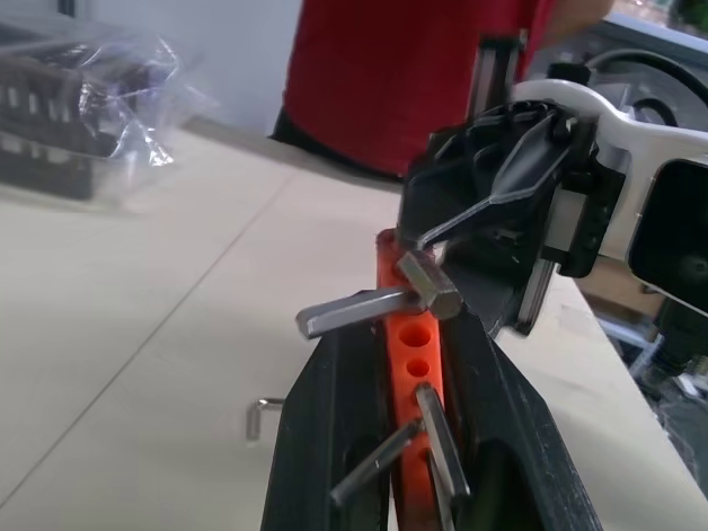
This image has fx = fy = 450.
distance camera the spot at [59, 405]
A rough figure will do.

It's about 22 cm away.

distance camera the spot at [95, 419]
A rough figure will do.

It's about 22 cm away.

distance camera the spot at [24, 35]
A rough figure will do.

It's about 41 cm away.

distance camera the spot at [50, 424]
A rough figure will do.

It's about 21 cm away.

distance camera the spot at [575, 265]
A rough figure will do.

It's about 14 cm away.

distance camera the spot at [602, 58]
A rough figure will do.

It's about 20 cm away.

